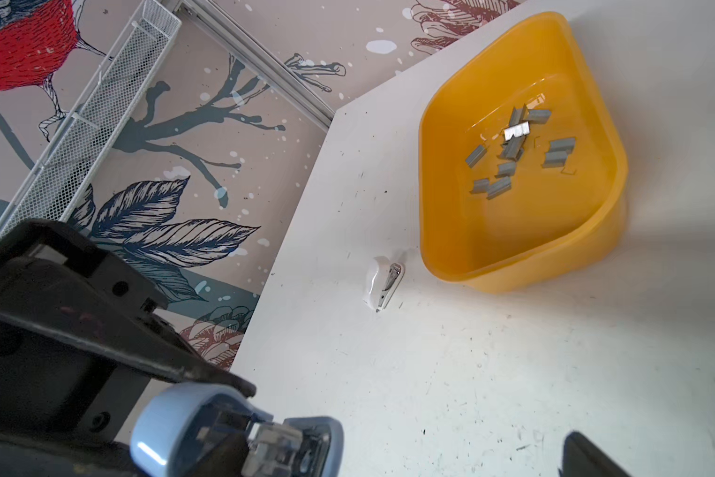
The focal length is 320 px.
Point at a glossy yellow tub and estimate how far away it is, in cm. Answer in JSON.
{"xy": [501, 243], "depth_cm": 31.0}
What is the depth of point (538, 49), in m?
0.319
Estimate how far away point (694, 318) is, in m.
0.196
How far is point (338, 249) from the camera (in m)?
0.526
